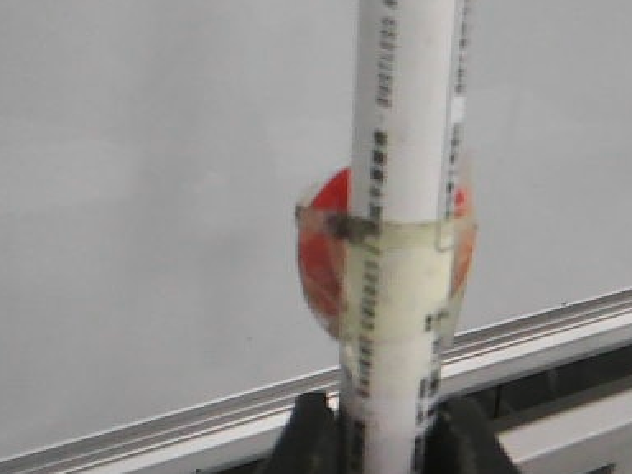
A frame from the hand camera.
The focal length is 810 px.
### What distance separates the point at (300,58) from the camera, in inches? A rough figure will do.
7 in.

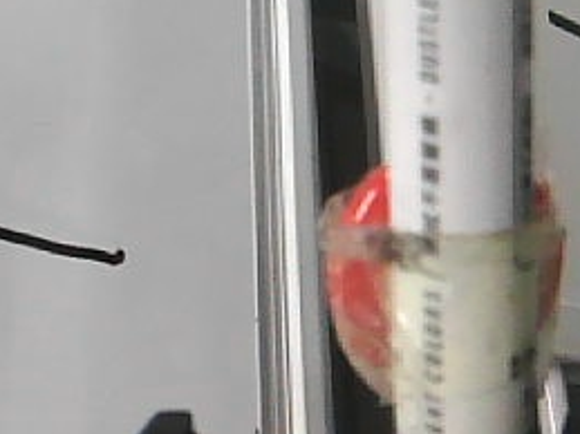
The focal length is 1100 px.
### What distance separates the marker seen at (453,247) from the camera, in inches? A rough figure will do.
4 in.

